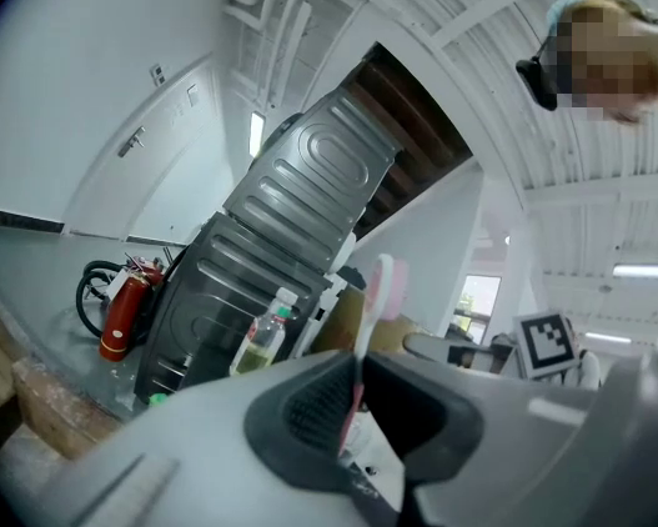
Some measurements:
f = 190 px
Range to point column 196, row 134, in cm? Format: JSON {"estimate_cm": 195.2}
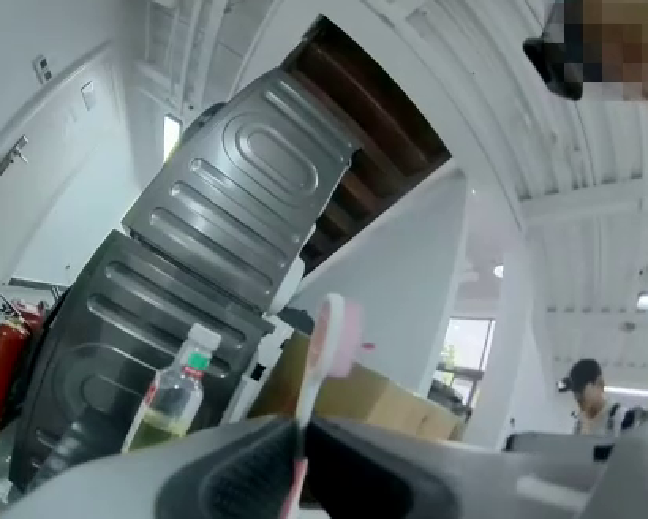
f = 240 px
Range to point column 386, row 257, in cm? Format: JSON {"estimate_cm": 184.8}
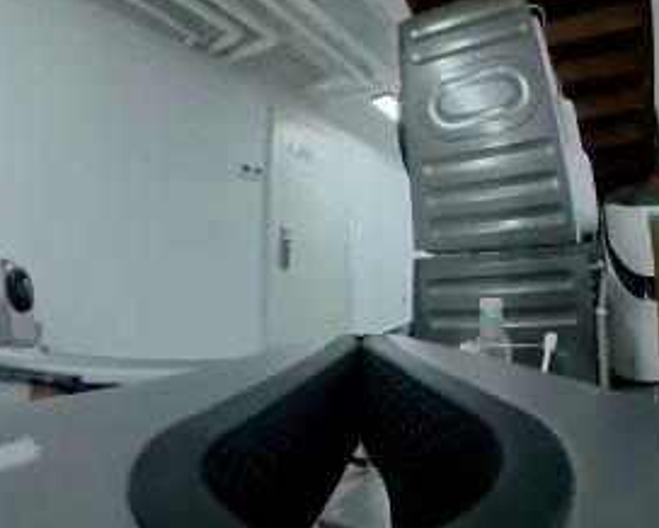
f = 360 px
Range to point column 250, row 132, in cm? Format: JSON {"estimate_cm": 253.9}
